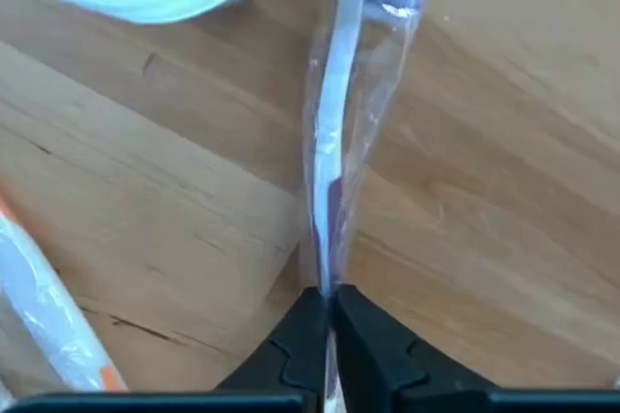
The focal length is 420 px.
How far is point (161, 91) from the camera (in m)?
0.103
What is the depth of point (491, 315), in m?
0.123
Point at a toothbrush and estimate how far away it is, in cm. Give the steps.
Position in the image: (44, 304)
Edges: (11, 304), (56, 275)
Size in pixels = sqrt((56 - 11)**2 + (304 - 275)**2) = 54 px
Physical size ~ 1.5 cm
Depth = focal length * physical size / size in pixels = 420 * 1.5 / 54 = 11.7 cm
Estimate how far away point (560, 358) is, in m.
0.127
